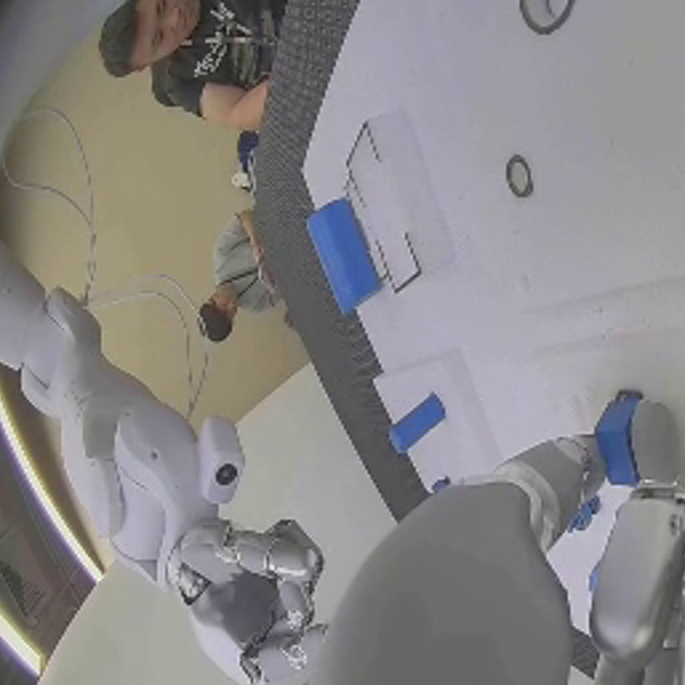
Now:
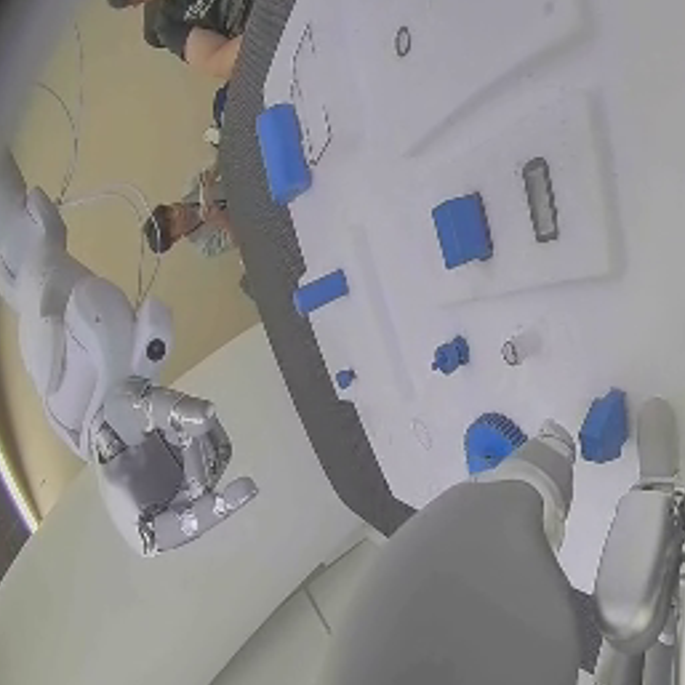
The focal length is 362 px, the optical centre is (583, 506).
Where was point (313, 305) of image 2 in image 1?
[409, 439]
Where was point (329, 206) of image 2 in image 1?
[413, 323]
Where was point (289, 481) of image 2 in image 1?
[351, 514]
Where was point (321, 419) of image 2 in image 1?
[396, 486]
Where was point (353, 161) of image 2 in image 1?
[443, 285]
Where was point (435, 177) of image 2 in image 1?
[574, 349]
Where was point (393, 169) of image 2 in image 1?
[507, 316]
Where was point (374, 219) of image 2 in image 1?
[478, 356]
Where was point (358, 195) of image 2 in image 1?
[453, 324]
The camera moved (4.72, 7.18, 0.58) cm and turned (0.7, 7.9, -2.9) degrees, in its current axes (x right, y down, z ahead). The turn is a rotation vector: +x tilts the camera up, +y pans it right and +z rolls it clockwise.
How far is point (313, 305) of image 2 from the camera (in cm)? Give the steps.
Same point in image 1: (409, 439)
Lens distortion: too large to triangulate
Depth by eye ≈ 18.6 cm
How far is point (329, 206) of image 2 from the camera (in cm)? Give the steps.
Same point in image 1: (413, 323)
Lens distortion: too large to triangulate
Depth by eye ≈ 19.2 cm
